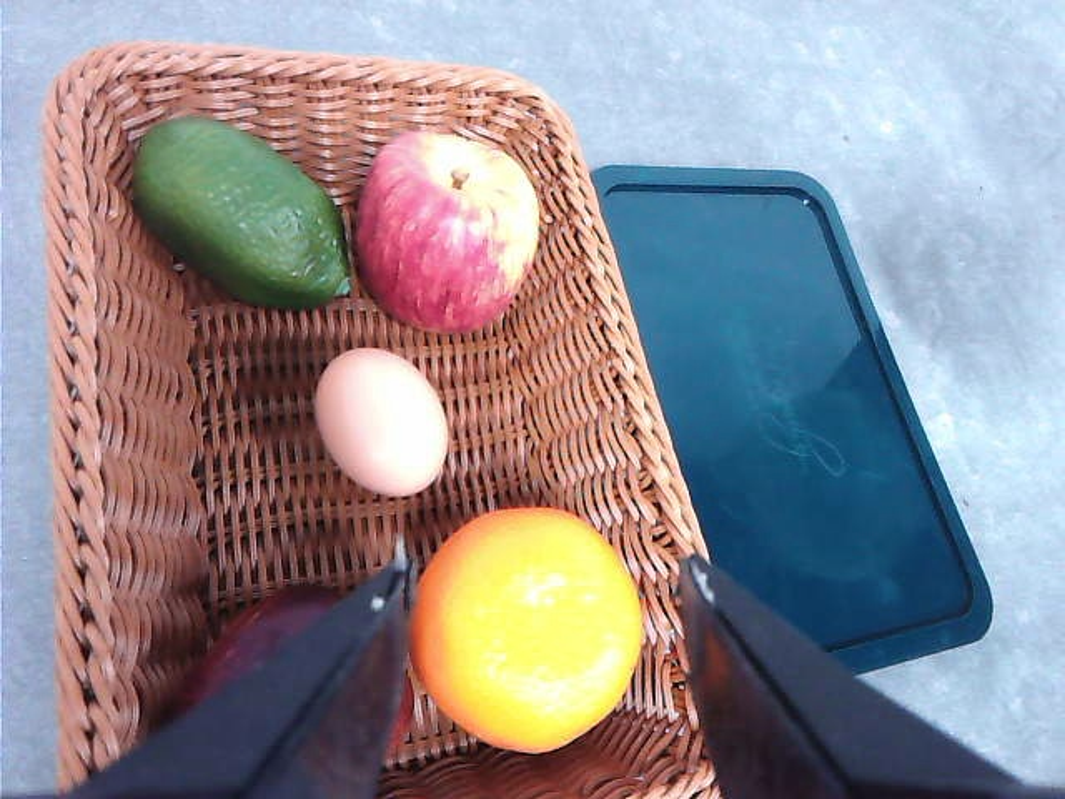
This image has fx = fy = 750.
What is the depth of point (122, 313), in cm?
25.3
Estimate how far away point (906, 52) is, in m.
0.560
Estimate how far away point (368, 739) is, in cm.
10.1
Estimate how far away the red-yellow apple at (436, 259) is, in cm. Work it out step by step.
True size: about 7.4 cm
Opposite edges: (416, 324), (473, 142)
Size in pixels = sqrt((473 - 416)^2 + (324 - 142)^2) = 191 px
Depth = focal length * true size / size in pixels = 750 * 7.4 / 191 = 29.1 cm
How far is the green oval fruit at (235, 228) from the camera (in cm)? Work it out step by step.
True size: about 5.2 cm
Opposite edges: (204, 273), (284, 158)
Size in pixels = sqrt((284 - 204)^2 + (273 - 158)^2) = 140 px
Depth = focal length * true size / size in pixels = 750 * 5.2 / 140 = 27.9 cm
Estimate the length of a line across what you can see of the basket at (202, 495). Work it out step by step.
True size: about 19.6 cm
Opposite edges: (54, 428), (659, 414)
Size in pixels = sqrt((659 - 54)^2 + (428 - 414)^2) = 605 px
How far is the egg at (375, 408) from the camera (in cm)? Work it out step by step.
True size: about 5.8 cm
Opposite edges: (347, 351), (417, 491)
Size in pixels = sqrt((417 - 347)^2 + (491 - 351)^2) = 157 px
Depth = focal length * true size / size in pixels = 750 * 5.8 / 157 = 27.7 cm
